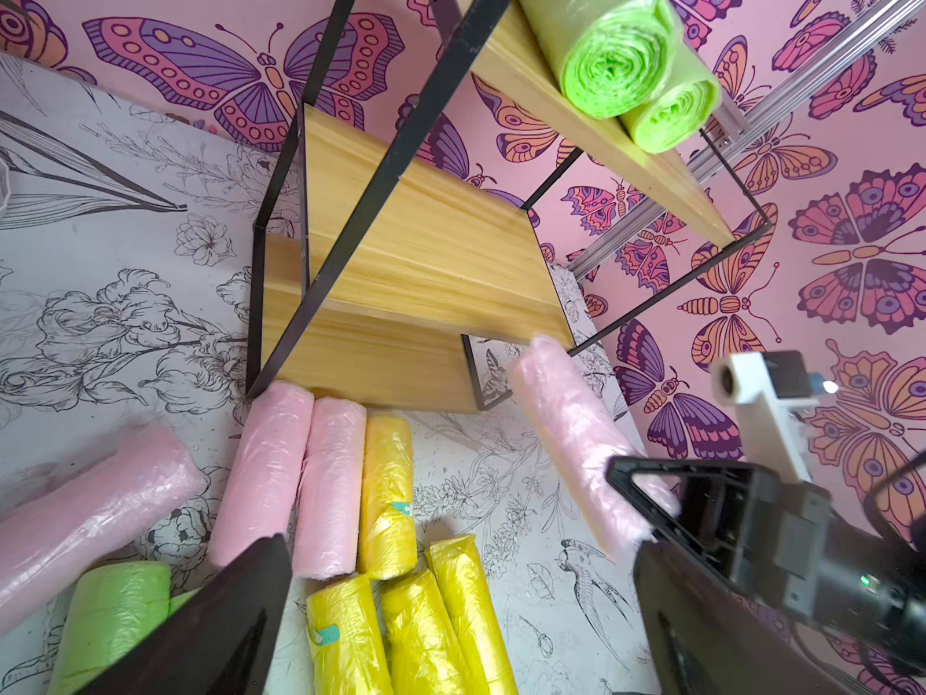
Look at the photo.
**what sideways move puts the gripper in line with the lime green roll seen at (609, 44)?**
Around 0.065m right.

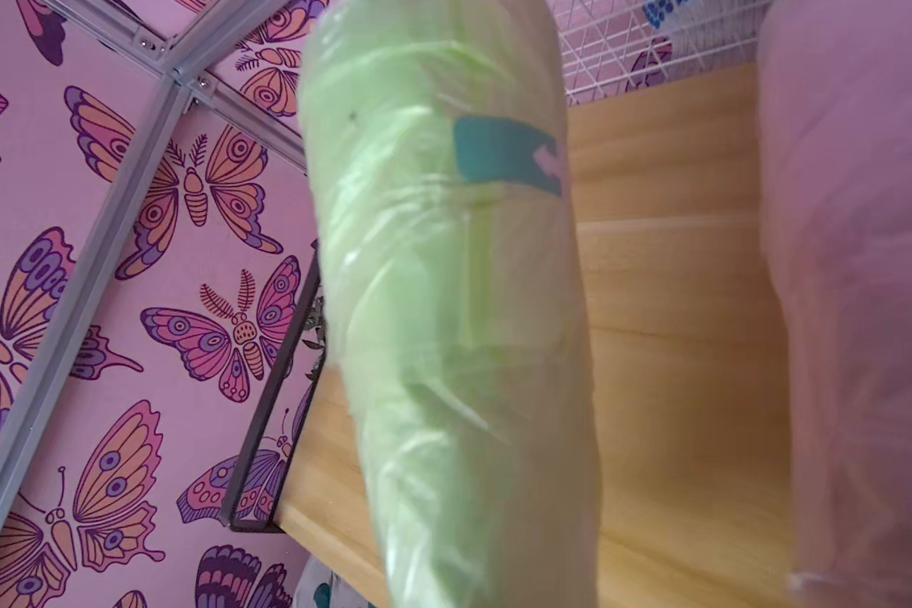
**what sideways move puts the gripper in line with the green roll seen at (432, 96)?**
Around 0.011m left.

